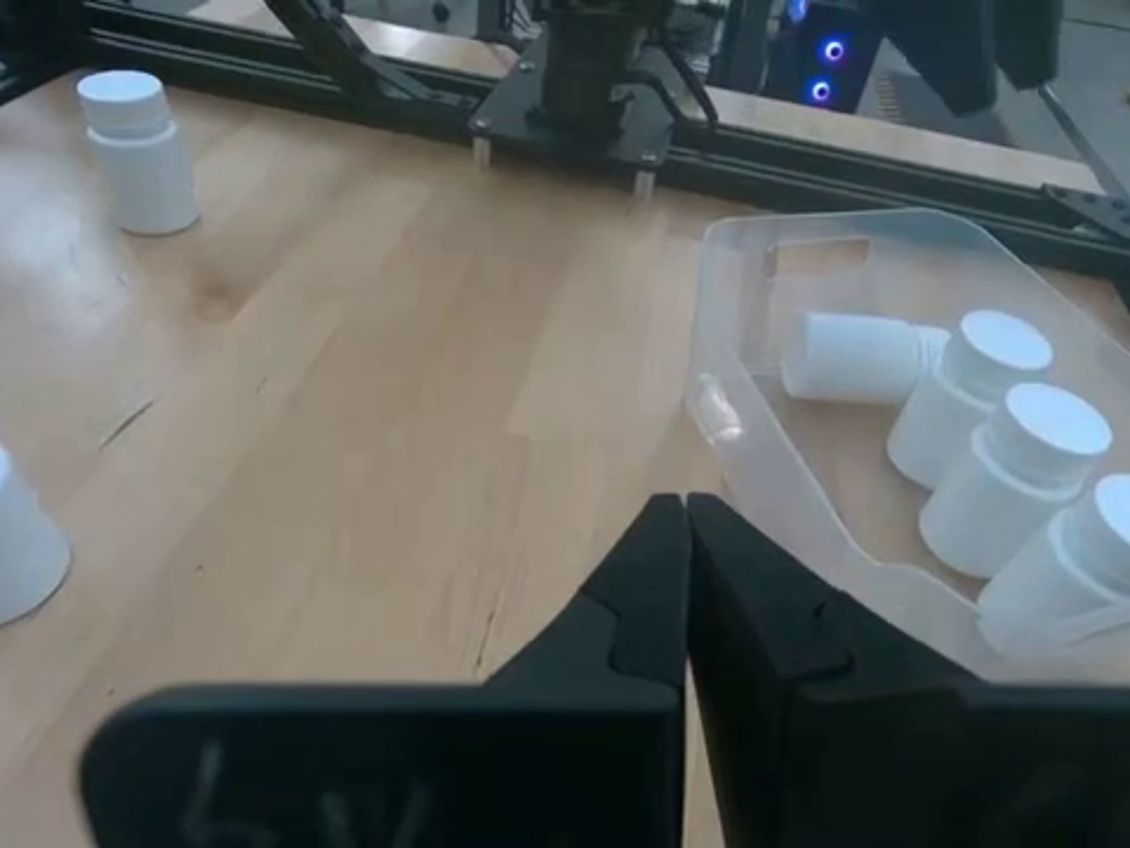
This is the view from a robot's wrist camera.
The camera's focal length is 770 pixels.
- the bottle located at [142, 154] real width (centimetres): 4.0
